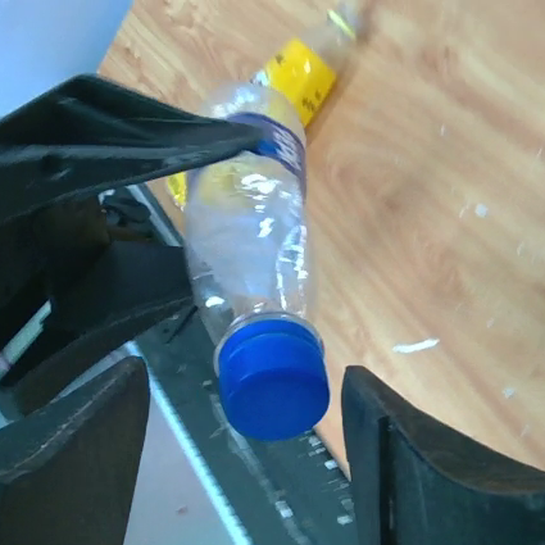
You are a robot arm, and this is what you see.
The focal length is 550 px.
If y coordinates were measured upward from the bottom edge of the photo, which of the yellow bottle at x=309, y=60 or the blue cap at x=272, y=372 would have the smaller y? the blue cap
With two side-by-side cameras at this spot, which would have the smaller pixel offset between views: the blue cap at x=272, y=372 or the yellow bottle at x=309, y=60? the yellow bottle
